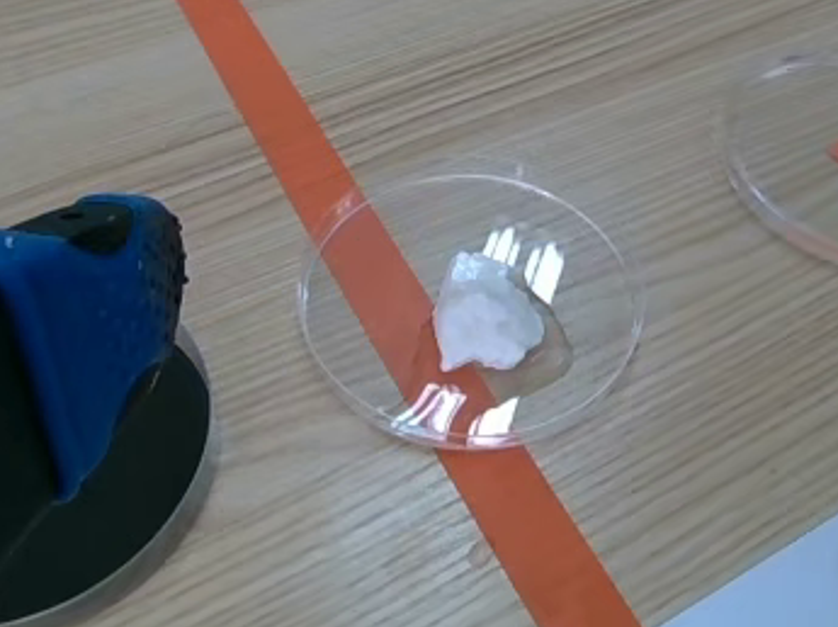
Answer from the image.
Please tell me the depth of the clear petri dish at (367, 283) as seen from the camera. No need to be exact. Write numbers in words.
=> Twenty-six centimetres.
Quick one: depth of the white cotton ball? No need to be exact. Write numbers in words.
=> Twenty-four centimetres.
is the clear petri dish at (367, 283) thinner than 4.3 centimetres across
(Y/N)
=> N.
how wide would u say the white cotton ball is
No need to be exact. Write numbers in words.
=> Three centimetres.
